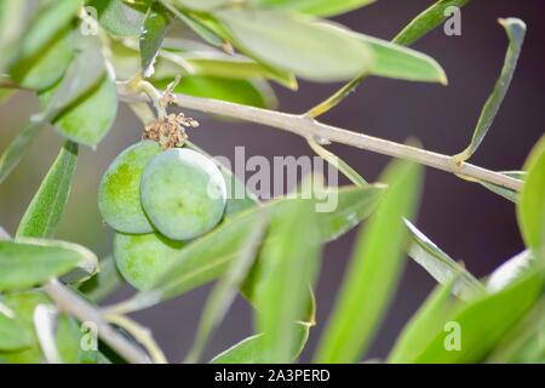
open gripper how much for the green olive fruit at pixel <183, 193> in m? Reply in plain English.
=> Approximately 0.017 metres.
How much jaw opening does the olive stem at pixel <337, 135> require in m? Reply in plain English.
=> I'd say 0.003 metres.
What is the maximum extent of the dried flower remnant on olive at pixel <170, 130> in m? Reply in plain English.
=> 0.013 metres or so.
Camera-wise, the narrow pointed leaf at pixel <235, 234> or the dried flower remnant on olive at pixel <170, 130>, which is closer? Reply in plain English.
=> The narrow pointed leaf is nearer the lens.
Give an estimate of the distance between the olive stem at pixel <337, 135> and the green olive fruit at pixel <183, 193>. Use m. Reply in plain English.
=> 0.040 metres or so.
Can you estimate how long the narrow pointed leaf at pixel <235, 234> is in m? Reply in plain English.
=> It's 0.051 metres long.
